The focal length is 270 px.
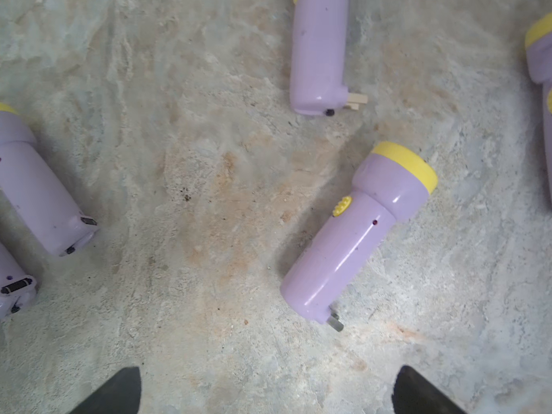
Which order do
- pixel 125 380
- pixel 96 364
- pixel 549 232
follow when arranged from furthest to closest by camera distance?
pixel 96 364
pixel 549 232
pixel 125 380

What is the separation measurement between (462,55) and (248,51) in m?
0.158

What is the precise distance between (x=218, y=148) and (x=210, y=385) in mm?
185

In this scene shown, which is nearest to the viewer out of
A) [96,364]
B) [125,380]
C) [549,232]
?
[125,380]

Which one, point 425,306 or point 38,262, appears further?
point 38,262

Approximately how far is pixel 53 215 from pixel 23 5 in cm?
18.2

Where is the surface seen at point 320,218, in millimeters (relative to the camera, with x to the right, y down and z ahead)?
(34, 9, 211)

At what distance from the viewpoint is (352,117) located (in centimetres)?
21.0

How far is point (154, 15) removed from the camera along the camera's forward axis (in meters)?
0.226

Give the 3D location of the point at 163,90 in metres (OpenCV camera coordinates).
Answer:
(-0.093, -0.089, 0.223)

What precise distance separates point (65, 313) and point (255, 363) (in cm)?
17.5

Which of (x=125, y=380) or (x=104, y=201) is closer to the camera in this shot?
(x=125, y=380)

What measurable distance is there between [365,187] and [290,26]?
0.132m

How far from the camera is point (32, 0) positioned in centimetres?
23.6

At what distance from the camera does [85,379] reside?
0.224 meters

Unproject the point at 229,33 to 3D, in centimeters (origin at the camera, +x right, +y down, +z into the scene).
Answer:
(-3.8, -12.8, 22.0)

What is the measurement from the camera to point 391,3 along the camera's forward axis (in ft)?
0.685

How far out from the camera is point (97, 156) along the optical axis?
0.227 metres

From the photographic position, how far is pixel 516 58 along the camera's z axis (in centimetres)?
20.2

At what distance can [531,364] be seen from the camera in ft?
0.642

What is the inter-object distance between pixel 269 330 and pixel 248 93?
179mm

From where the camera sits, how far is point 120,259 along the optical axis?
0.224m
